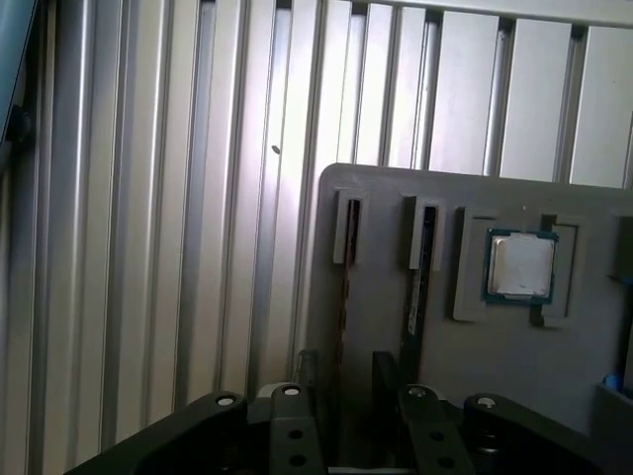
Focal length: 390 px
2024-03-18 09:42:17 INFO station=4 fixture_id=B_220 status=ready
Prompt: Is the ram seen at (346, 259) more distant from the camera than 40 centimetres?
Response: no

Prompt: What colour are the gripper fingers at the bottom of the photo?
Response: The gripper fingers are black.

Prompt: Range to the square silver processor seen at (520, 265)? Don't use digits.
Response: twenty centimetres

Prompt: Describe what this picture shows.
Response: A robot gripper is positioned over a tray holding a square processor and thin parts standing in slots, all on a ribbed metal surface.

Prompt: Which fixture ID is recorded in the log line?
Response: The fixture ID recorded is B_220.

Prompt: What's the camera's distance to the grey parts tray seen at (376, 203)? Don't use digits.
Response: twenty centimetres

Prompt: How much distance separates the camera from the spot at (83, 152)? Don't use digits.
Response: twenty-one centimetres

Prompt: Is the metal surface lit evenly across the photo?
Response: No, it is brighter towards the upper middle and darker towards the left edge.

